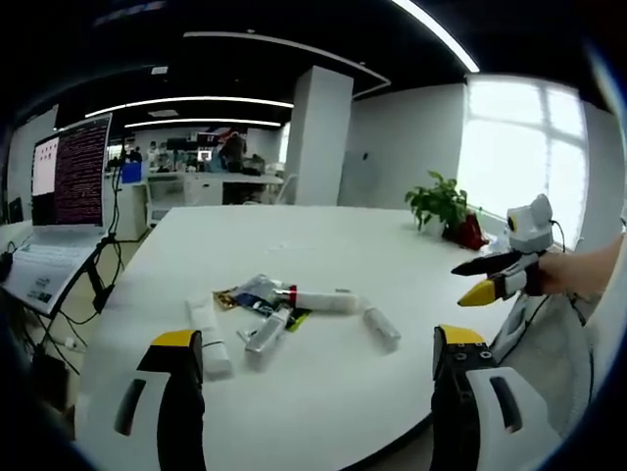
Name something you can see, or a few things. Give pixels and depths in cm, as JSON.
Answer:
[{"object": "smooth white table", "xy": [324, 250], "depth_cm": 68.1}, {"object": "skincare tubes", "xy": [283, 309], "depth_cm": 35.3}]

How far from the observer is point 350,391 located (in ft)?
0.743

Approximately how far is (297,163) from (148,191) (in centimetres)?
208.4

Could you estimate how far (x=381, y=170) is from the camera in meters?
3.250

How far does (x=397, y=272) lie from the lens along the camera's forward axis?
23.25 inches

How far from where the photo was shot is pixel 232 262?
0.523 metres

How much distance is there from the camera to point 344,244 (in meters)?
0.748

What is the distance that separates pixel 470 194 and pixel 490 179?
34.6 centimetres

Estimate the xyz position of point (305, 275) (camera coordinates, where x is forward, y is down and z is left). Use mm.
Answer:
(521, 102, 32)

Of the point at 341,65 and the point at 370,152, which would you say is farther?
the point at 370,152

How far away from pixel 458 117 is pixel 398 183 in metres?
1.410

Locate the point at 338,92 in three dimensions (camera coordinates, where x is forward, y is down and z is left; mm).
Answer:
(2658, -2199, -321)

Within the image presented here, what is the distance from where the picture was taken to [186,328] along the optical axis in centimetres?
28.2

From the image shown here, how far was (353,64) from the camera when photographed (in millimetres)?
2233

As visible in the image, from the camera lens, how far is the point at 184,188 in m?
1.575

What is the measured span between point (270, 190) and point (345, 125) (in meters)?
1.567

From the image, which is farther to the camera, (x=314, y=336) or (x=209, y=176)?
(x=209, y=176)

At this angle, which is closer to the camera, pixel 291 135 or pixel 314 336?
pixel 314 336
